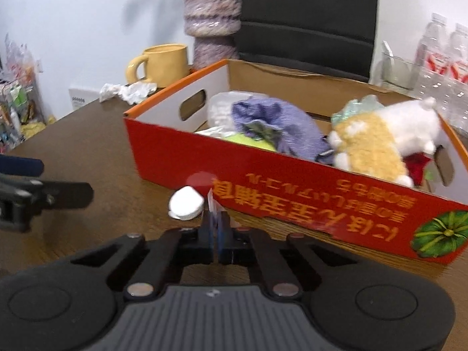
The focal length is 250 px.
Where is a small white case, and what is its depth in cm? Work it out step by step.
Pixel: (186, 202)
Edge pixels: (174, 218), (197, 191)
Apparent size = √((197 - 174)² + (218 - 191)²) = 35 px
Real size ≈ 3.0 cm
Distance from the camera = focal length × real size / apparent size = 250 × 3.0 / 35 = 21.4 cm
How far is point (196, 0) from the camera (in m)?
0.43
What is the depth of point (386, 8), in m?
0.34
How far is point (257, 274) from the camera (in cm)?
7.0
